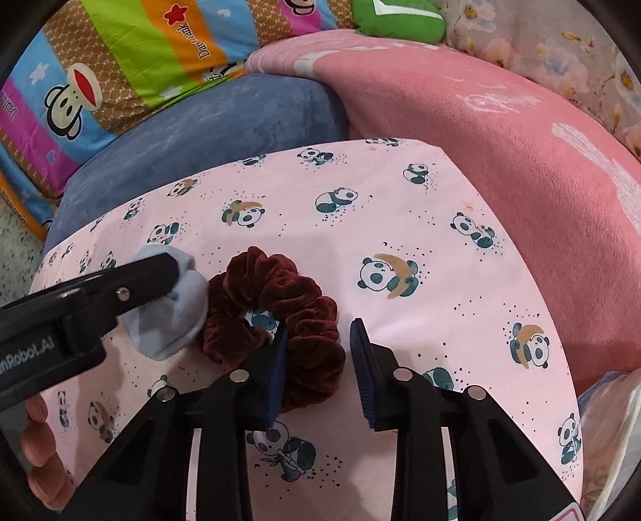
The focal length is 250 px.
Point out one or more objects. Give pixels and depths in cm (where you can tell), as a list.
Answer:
- sock (176, 320): 9.7 cm
- dark red velvet scrunchie (280, 304): 10.7 cm
- striped cartoon pillow (119, 60)

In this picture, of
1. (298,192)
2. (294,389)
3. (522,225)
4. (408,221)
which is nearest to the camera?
(294,389)

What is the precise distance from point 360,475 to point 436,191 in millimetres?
192

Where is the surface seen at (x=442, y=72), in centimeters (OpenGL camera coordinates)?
(18.5, 30.4, -25.7)

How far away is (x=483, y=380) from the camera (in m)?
0.10

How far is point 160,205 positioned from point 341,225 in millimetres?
181

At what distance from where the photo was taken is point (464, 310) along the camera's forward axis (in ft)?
0.39

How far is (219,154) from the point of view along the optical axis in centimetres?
37.0

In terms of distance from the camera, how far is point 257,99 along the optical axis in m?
0.38

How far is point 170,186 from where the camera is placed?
0.22 metres

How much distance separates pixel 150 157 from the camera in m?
0.32

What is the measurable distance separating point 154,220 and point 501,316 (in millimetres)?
279

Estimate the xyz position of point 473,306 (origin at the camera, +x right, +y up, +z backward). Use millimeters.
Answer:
(85, -20, -120)

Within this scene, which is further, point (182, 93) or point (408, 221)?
point (182, 93)

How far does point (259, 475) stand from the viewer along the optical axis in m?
0.09

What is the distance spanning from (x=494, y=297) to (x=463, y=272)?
0.98 inches

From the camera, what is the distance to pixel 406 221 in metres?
0.16

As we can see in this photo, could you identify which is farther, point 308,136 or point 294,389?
point 308,136
